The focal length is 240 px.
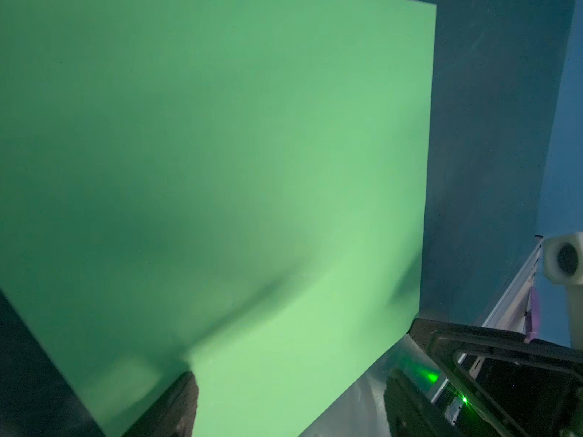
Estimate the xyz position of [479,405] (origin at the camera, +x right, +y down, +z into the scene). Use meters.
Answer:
(0.112, 0.104, 0.140)

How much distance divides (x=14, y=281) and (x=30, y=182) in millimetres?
24

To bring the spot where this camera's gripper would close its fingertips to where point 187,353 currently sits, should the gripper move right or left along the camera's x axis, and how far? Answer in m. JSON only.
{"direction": "left", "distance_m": 0.039}

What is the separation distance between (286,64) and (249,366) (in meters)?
0.12

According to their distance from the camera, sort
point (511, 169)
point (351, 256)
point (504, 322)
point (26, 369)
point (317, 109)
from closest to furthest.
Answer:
point (26, 369) < point (317, 109) < point (351, 256) < point (511, 169) < point (504, 322)

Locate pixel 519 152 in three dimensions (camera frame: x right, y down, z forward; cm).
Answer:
(23.5, -6.3, 25.5)

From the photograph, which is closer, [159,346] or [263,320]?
[159,346]

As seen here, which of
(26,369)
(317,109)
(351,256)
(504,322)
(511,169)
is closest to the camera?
(26,369)

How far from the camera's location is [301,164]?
0.337ft

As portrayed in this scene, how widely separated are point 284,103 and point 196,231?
2.13 inches

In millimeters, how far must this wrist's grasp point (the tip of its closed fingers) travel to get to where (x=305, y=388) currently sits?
56

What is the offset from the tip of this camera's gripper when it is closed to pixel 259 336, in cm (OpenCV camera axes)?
(-1.4, -0.5, 1.7)

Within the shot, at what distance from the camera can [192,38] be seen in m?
0.07

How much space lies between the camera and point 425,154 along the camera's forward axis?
0.15m

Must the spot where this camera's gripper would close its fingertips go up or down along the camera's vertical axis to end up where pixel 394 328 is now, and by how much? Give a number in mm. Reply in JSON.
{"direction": "down", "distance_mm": 22}

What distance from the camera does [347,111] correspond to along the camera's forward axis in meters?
0.11

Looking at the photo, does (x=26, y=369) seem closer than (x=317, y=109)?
Yes

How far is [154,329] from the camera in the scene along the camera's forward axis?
0.08m

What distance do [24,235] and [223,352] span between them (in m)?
0.07

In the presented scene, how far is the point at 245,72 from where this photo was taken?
0.272ft

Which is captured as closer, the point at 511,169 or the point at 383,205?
the point at 383,205

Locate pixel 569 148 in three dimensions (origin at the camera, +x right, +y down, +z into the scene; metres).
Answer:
(0.344, -0.081, 0.306)

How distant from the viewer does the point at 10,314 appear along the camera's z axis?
2.42 inches

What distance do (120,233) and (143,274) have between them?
1.4 cm

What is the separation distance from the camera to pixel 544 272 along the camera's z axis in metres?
0.19

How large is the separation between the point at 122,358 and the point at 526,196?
424mm

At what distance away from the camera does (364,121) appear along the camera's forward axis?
118mm
